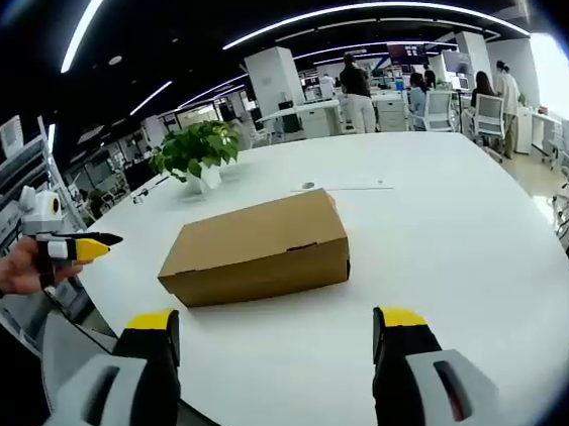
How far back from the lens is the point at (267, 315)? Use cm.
That's 29.4 cm.
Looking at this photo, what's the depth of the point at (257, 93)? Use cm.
Approximately 496.0 cm.
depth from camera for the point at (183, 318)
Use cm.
It's roughly 31.7 cm from the lens.
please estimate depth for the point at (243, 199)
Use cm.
67.4 cm.
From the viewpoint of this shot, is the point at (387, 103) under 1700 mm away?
No.
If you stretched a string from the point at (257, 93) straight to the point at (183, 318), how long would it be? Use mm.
Looks like 5751 mm.
